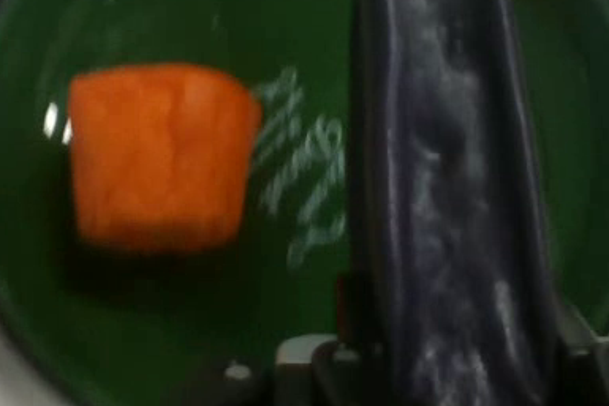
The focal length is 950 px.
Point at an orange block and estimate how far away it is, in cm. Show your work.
Position in the image: (162, 157)
Endpoints: (164, 63), (164, 253)
Size in the image = 253 - 63 = 190 px
Actual size: about 6.0 cm
Depth = focal length * actual size / size in the image = 950 * 6.0 / 190 = 30.0 cm
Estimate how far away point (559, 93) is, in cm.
32.5
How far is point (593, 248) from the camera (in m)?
0.30
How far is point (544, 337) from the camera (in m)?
0.15
